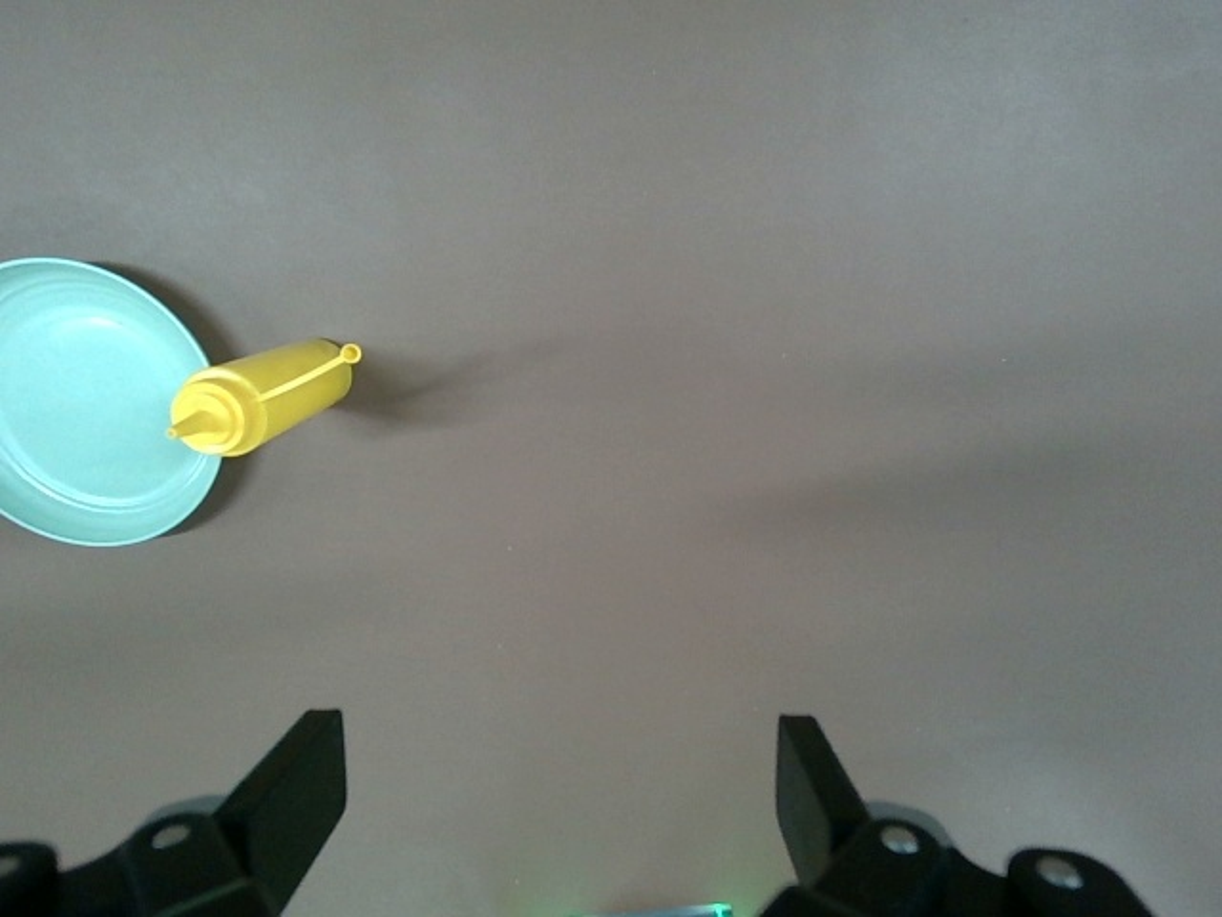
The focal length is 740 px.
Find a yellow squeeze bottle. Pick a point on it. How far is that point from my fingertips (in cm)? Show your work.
Where the fingertips would meet: pixel (567, 731), depth: about 16.4 cm
Yellow squeeze bottle: pixel (239, 402), depth: about 37.0 cm
Forward = object depth - fingertip depth = 37.0 - 16.4 = 20.6 cm
Right of the fingertips: about -17.9 cm
Down from the fingertips: about -9.0 cm
Distance = sqrt(forward^2 + right^2 + down^2) = sqrt(20.6^2 + (-17.9)^2 + (-9.0)^2) = 28.7 cm
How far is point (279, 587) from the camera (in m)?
0.56
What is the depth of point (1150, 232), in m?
0.50
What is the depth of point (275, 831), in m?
0.12
